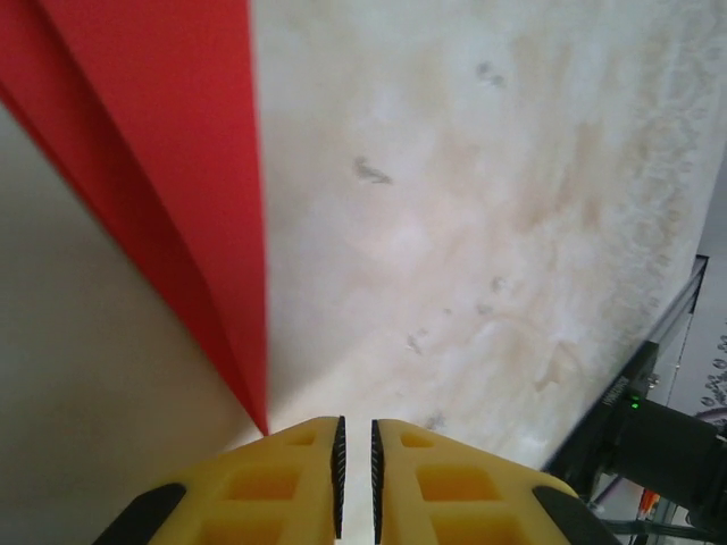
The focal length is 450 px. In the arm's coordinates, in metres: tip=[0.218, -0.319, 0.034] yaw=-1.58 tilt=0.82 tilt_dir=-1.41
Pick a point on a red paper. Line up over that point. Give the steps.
Red paper: at (43, 87)
Going straight down, the gripper lands at: (302, 402)
Gap right in the picture: about -0.040 m
Gap up in the picture: about 0.067 m
Picture right, in the arm's axes = (cos(yaw), sin(yaw)) = (cos(-1.58), sin(-1.58)) = (-0.009, -1.000)
Picture up, in the arm's axes = (-sin(yaw), cos(yaw)) = (1.000, -0.009)
Move = gap right * picture right + gap up * picture up = -0.040 * (-0.009, -1.000) + 0.067 * (1.000, -0.009) = (0.067, 0.039) m
New position = tip + move = (0.218, -0.319) + (0.067, 0.039) = (0.285, -0.280) m
Distance to move = sqrt(0.067^2 + 0.039^2) = 0.078 m
Lined up before the move (within 0.02 m)? 0.078 >= 0.02, so no
